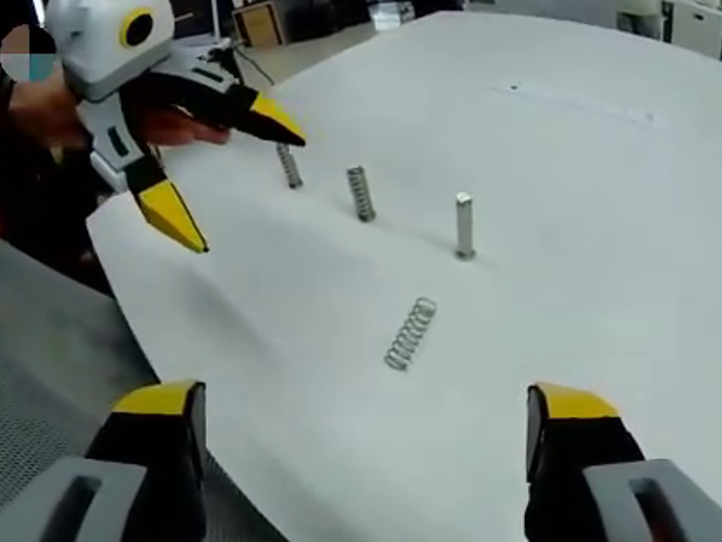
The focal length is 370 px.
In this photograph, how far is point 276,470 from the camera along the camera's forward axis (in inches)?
8.18

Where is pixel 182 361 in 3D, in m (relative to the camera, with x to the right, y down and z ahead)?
(-0.150, 0.080, 0.280)

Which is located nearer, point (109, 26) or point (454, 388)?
point (109, 26)

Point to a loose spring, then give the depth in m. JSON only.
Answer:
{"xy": [407, 333], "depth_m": 0.258}

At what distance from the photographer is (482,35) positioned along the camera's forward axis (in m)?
0.721

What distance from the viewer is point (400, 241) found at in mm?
320

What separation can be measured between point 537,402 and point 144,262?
429 mm

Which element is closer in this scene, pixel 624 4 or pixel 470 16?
pixel 470 16

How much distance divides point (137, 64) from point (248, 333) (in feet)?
0.720

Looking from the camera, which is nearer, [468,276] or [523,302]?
[523,302]

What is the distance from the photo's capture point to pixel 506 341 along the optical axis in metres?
0.235

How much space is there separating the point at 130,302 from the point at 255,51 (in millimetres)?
5354

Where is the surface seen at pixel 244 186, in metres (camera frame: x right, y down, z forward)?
(-0.149, -0.106, 0.443)

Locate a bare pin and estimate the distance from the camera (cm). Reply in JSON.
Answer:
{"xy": [464, 225], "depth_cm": 26.5}

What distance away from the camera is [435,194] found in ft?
1.154

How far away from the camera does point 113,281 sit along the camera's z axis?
1.233 ft

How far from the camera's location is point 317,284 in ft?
1.008

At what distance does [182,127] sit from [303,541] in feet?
0.945

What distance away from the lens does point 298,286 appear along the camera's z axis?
31.0cm
